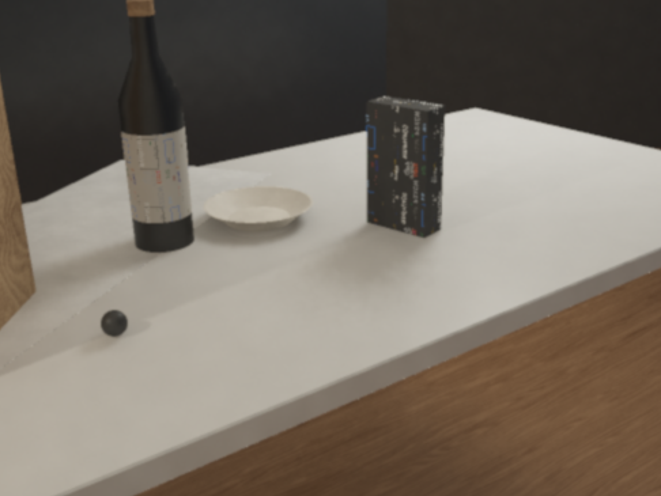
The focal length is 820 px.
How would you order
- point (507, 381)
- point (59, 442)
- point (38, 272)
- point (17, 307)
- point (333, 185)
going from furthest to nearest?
point (507, 381) > point (333, 185) > point (38, 272) > point (17, 307) > point (59, 442)

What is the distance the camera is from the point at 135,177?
984mm

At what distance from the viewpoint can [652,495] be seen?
1790mm

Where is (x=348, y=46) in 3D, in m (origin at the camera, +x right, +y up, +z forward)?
(0.042, 0.456, 1.847)

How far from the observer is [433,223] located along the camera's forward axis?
1050mm

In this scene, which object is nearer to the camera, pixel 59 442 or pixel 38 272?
pixel 59 442

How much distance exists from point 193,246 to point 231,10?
2.551 feet

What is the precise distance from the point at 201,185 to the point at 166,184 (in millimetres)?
280

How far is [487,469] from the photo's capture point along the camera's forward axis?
188.0 cm

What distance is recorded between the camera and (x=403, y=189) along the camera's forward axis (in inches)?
41.00

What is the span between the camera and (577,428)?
2.020 metres

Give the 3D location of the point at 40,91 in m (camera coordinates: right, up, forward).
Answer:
(-0.525, 0.283, 1.465)

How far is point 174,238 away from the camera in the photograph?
3.328 feet

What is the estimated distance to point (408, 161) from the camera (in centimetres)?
102.2

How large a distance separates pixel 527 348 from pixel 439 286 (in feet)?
5.135

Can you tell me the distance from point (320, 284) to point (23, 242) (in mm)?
328

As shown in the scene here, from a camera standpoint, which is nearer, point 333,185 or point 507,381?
point 333,185

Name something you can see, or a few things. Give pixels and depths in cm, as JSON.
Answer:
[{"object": "box", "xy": [405, 165], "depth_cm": 102.6}, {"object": "ball", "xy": [113, 322], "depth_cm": 80.1}, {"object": "bottle", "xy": [154, 142], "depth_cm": 96.2}, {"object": "plate", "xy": [257, 207], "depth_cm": 115.5}]
